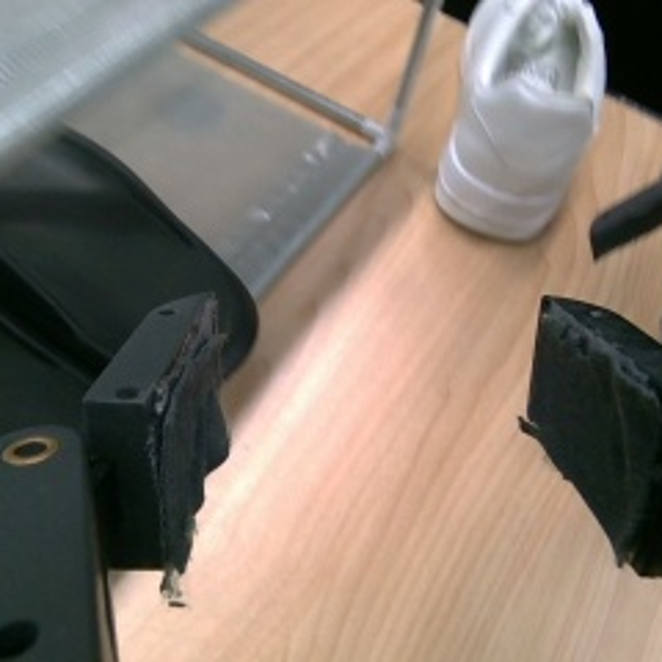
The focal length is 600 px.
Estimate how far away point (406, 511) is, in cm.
30.0
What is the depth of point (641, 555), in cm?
7.8
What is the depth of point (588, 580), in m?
0.294
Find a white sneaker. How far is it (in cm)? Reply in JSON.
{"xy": [533, 53], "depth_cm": 40.4}
